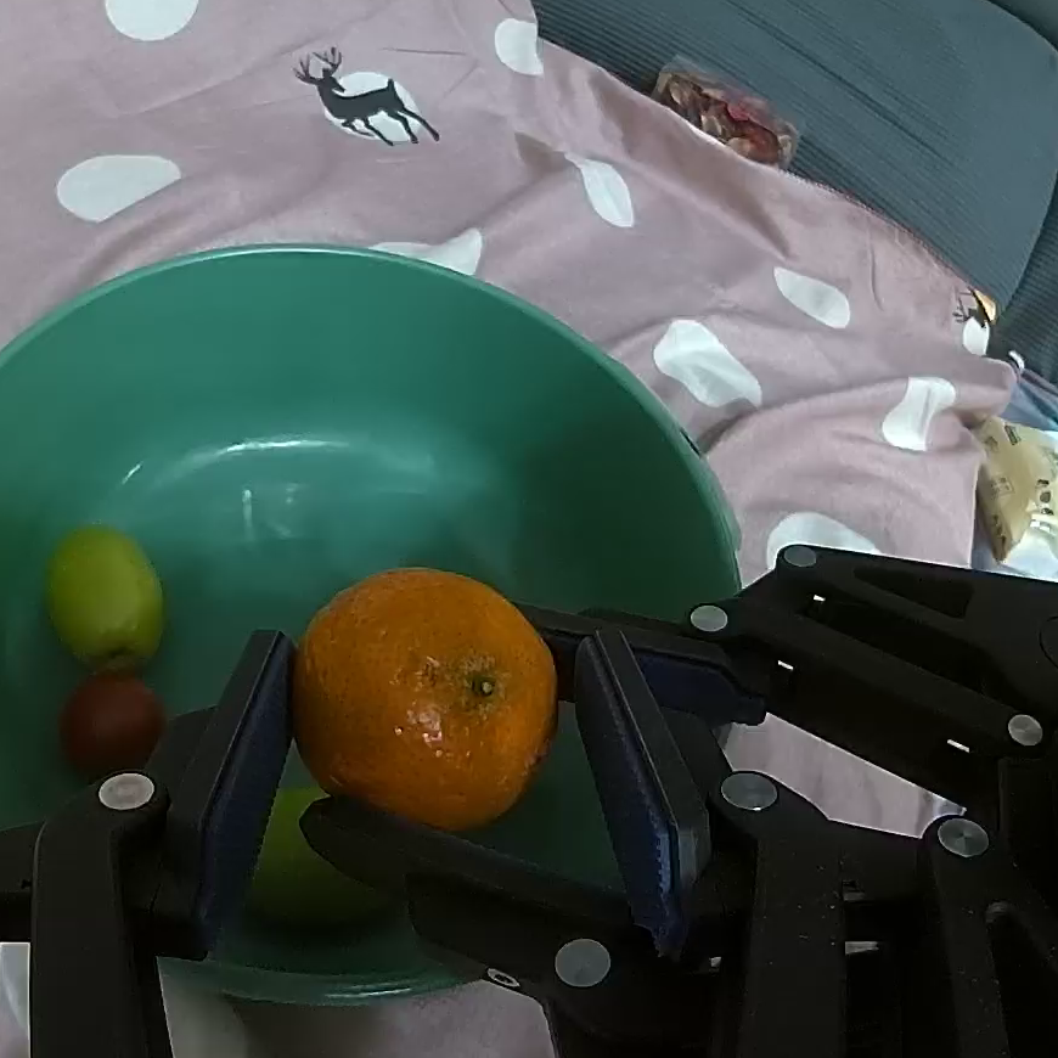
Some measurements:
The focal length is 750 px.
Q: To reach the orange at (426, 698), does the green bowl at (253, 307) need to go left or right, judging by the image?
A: Right.
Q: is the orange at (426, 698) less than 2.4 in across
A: Yes.
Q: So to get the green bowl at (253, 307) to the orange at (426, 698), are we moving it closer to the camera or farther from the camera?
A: Closer.
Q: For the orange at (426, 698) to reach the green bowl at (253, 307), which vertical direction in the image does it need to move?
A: Up.
